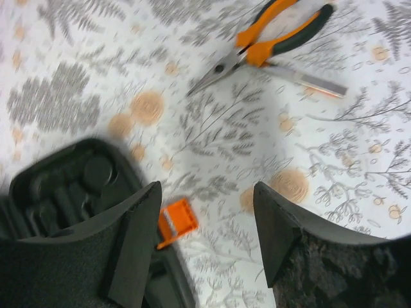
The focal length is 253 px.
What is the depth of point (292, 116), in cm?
26.6
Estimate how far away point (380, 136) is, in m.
0.25
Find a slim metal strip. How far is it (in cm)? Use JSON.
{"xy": [308, 81], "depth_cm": 26.1}
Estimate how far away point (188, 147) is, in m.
0.28
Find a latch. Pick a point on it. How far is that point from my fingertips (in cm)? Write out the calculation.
Where the fingertips would meet: pixel (206, 188), depth ≈ 14.9 cm
Latch: pixel (177, 221), depth ≈ 28.0 cm
Ahead = object depth - fingertip depth = 28.0 - 14.9 = 13.1 cm
Right of the fingertips ≈ -3.3 cm
Down from the fingertips ≈ 5.3 cm
Distance = √(ahead² + right² + down²) = √(13.1² + (-3.3)² + 5.3²) = 14.5 cm
